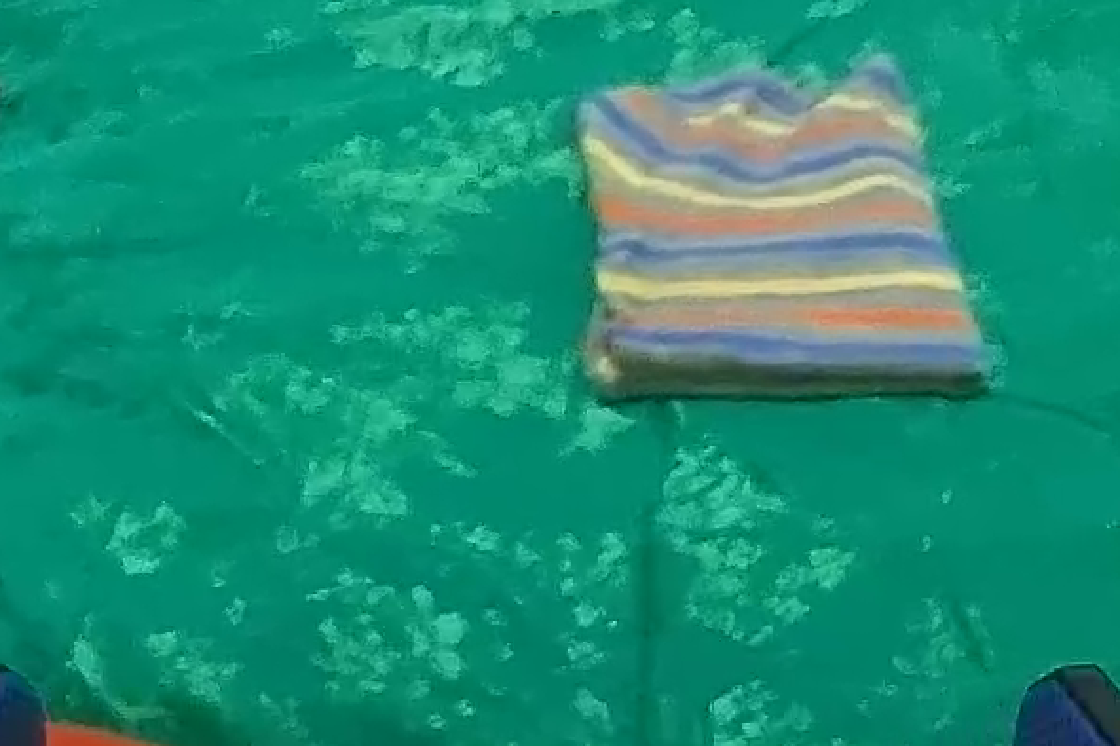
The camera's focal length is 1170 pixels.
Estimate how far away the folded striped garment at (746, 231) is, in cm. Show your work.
Real span ≈ 18.8 cm
Opposite edges: (596, 234), (944, 228)
Span in pixels = sqrt((944 - 596)^2 + (234 - 228)^2) = 348 px
Depth = focal length * real span / span in pixels = 1170 * 18.8 / 348 = 63.2 cm
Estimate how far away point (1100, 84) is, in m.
0.70
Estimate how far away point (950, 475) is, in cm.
48.1
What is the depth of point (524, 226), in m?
0.63
